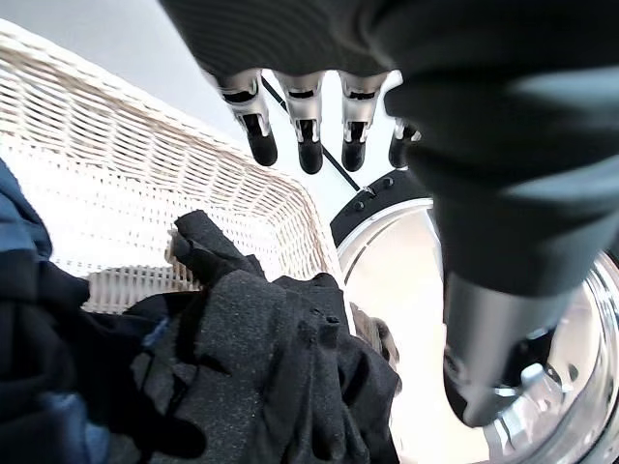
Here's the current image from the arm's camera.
From where the picture was taken, the spot at (478, 235) is about 7 cm away.
From where the picture was taken, the spot at (565, 323) is about 32 cm away.
From where the picture was taken, the spot at (258, 205) is about 38 cm away.
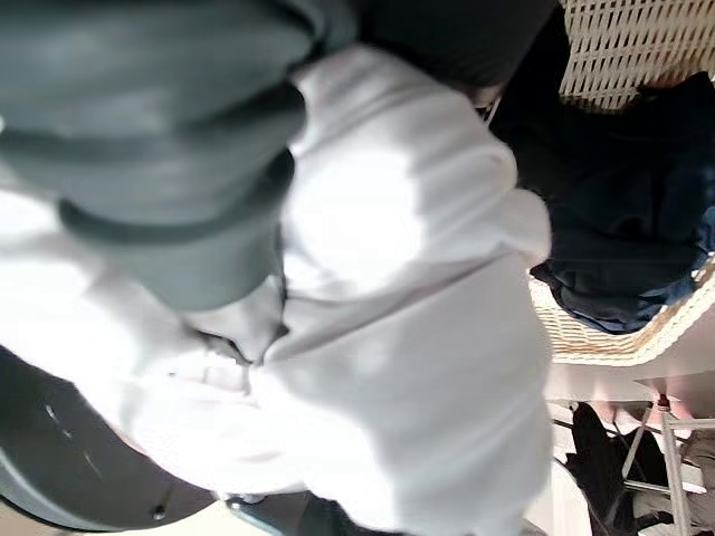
From where the picture was taken, the spot at (134, 515) is about 26 cm away.
From where the picture was taken, the spot at (628, 185) is about 27 cm away.
From where the picture was taken, the spot at (606, 91) is about 27 cm away.
